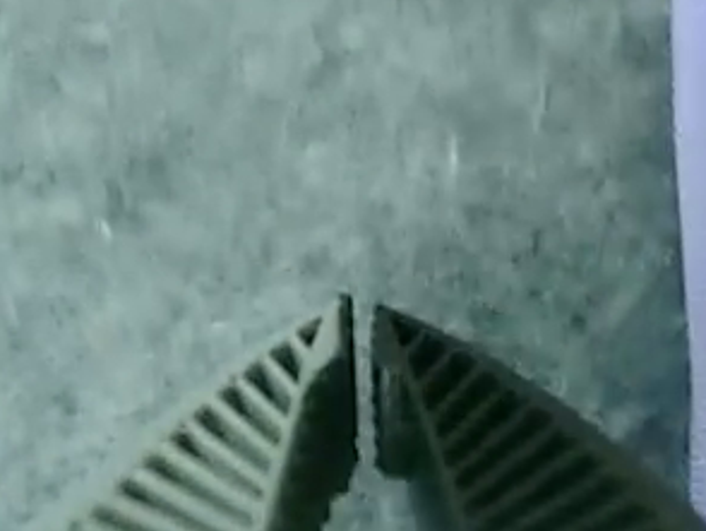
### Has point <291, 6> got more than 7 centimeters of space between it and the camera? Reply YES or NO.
YES

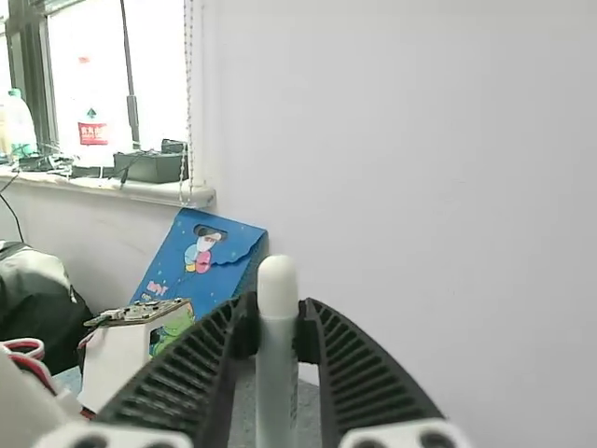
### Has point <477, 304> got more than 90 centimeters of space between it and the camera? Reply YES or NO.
NO

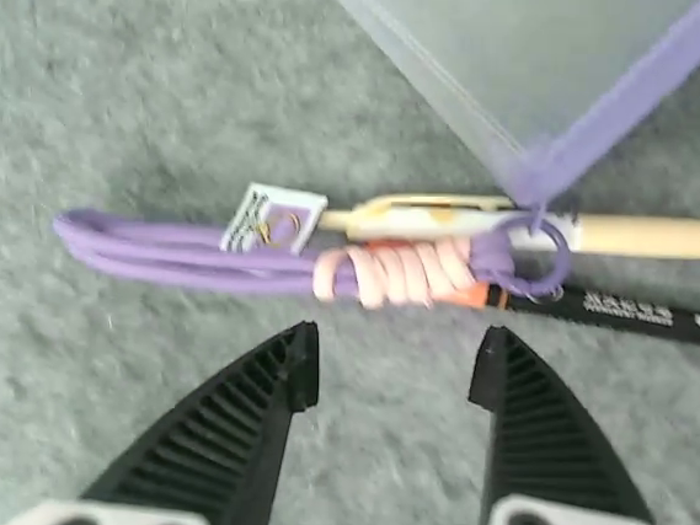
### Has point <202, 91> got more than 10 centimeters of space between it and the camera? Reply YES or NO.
YES

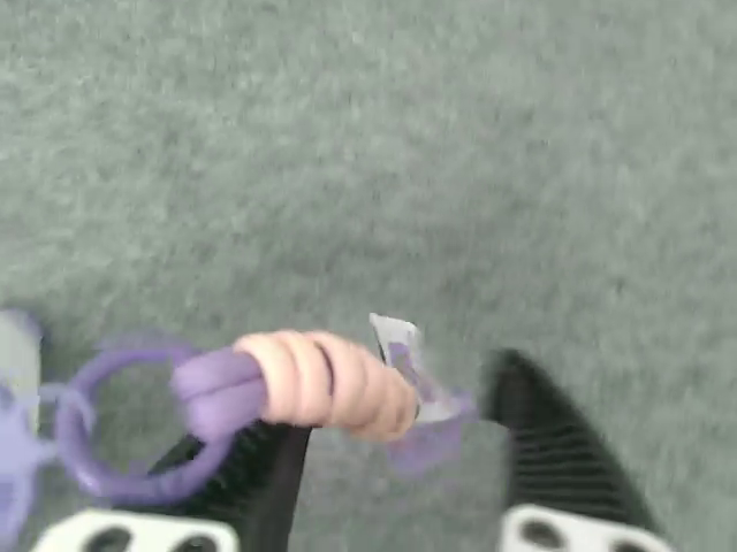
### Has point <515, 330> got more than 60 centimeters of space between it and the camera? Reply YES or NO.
NO

